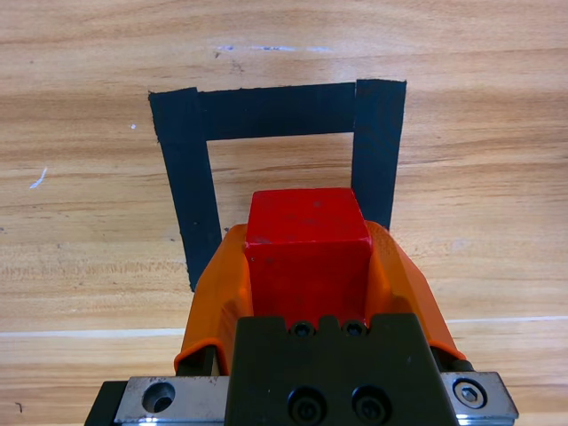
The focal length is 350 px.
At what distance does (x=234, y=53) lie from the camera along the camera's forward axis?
132 mm

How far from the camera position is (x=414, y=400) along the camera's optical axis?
0.192 feet

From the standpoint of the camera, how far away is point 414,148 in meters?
0.15

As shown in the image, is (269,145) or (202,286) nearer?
(202,286)

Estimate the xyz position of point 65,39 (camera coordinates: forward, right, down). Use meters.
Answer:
(0.130, -0.082, -0.066)

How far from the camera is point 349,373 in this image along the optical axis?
64 millimetres

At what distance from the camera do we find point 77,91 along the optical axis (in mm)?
139

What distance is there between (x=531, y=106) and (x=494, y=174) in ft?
0.10

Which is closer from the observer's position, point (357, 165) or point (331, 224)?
point (331, 224)

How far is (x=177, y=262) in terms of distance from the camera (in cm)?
17.9

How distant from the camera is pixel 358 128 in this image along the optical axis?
14.5cm

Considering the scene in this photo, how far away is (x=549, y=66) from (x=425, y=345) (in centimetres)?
12.9

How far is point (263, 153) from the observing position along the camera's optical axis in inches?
5.94

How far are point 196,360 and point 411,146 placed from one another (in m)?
0.12

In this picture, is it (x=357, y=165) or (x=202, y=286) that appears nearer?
(x=202, y=286)

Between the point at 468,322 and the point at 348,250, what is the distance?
0.13 m

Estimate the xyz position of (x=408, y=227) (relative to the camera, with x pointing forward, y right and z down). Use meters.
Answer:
(0.168, 0.061, 0.006)

